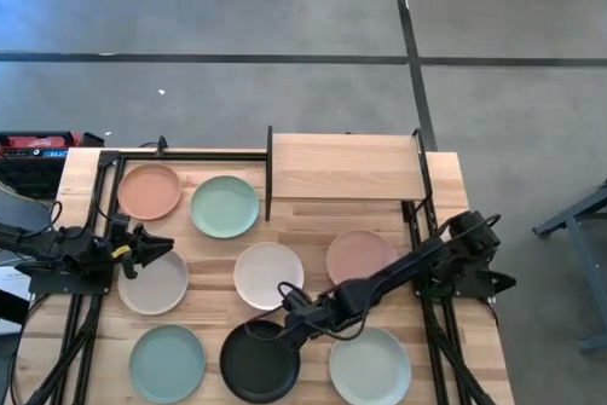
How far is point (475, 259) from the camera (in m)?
0.65
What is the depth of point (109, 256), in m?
0.85
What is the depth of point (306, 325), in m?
0.73
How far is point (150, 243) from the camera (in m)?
0.90
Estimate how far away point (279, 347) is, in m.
0.83
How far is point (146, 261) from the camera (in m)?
0.86
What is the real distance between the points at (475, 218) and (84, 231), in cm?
74.4
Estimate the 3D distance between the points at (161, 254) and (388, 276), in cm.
48.3
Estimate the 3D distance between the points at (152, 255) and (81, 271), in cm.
19.3
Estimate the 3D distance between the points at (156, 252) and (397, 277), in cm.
50.4
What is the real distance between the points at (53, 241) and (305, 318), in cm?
57.4
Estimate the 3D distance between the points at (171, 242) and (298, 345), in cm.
36.6
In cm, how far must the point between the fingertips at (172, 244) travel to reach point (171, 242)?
1.2
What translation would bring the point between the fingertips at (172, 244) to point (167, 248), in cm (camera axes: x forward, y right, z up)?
-1.8, -0.7, -0.7
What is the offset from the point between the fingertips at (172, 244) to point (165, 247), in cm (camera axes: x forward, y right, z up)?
-2.1, -1.2, -0.4
